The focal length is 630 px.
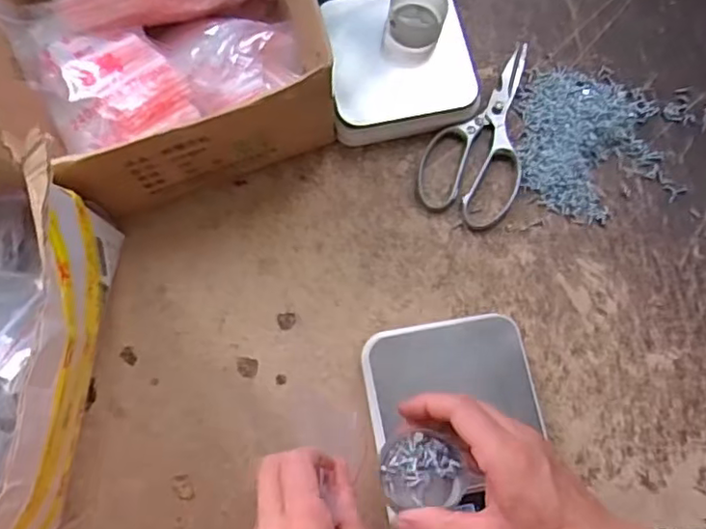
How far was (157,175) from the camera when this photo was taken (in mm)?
534

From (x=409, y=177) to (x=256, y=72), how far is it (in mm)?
176

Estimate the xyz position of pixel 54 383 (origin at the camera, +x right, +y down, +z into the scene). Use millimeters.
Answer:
(-178, 71, 375)

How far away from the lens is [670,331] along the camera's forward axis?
1.957 feet

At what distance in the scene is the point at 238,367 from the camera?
0.572m

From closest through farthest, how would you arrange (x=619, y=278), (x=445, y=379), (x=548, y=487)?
(x=548, y=487) → (x=445, y=379) → (x=619, y=278)

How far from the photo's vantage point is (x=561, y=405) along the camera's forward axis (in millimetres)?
574

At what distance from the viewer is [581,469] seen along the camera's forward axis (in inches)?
22.17

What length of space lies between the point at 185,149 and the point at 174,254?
125 mm

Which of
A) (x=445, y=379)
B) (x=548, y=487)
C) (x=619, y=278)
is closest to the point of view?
(x=548, y=487)

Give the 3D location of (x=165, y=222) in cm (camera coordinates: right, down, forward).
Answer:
(-18.0, -4.0, 60.4)

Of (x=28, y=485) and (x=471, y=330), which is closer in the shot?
(x=28, y=485)

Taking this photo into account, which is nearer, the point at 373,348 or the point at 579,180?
the point at 373,348

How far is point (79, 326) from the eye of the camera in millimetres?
410

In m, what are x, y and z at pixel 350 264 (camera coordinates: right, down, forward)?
(-0.002, 0.000, 0.597)

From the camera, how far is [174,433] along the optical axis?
55.2 cm

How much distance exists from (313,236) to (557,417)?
0.281 meters

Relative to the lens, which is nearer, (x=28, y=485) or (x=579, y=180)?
(x=28, y=485)

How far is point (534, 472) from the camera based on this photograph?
0.360m

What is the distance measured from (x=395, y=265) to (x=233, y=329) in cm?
16.3

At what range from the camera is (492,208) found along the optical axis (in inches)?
24.32

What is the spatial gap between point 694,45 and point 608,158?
0.172 metres

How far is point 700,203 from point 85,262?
57.5cm
